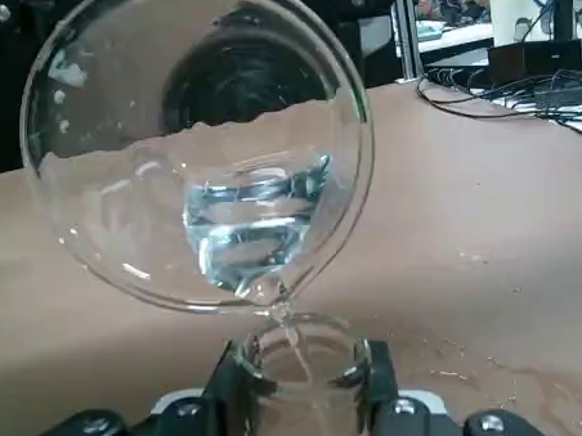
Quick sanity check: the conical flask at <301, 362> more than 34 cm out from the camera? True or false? false
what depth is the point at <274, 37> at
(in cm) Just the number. 20.3
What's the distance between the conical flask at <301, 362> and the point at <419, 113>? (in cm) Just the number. 92.0
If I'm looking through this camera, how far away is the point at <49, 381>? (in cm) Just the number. 44.5
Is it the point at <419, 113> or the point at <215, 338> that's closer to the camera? point at <215, 338>
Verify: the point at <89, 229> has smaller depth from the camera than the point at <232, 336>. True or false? true
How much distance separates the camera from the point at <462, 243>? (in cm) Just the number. 49.4
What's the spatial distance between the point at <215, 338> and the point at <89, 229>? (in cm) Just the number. 24.5
